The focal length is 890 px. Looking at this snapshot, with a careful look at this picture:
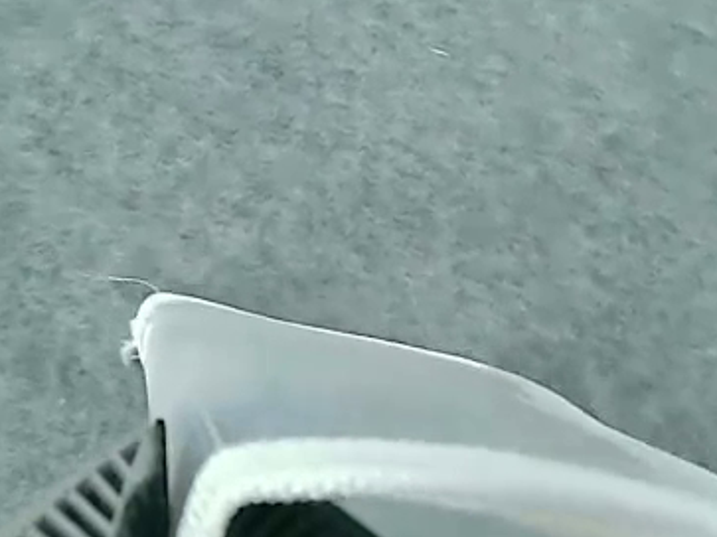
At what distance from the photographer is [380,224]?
327mm

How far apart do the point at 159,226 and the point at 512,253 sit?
12.8 centimetres

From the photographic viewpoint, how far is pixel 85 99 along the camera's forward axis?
324mm

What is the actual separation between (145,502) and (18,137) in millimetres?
233

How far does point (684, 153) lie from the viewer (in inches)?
14.34

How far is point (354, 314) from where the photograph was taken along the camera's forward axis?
31.0 cm

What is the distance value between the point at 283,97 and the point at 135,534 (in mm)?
255

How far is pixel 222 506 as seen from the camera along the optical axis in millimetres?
105

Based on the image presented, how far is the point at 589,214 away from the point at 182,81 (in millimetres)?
159

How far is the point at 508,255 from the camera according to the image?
332 mm

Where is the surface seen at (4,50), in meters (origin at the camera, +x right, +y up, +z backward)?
(-0.130, 0.080, -0.326)

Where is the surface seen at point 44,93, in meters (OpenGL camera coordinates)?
(-0.114, 0.063, -0.321)

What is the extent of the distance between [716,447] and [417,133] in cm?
15.3

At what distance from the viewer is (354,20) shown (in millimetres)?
362

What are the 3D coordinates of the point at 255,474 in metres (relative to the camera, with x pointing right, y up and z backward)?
(-0.013, -0.025, -0.107)

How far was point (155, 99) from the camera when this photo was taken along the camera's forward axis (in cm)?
33.0

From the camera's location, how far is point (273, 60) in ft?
1.14

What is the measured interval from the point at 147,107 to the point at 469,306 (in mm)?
137
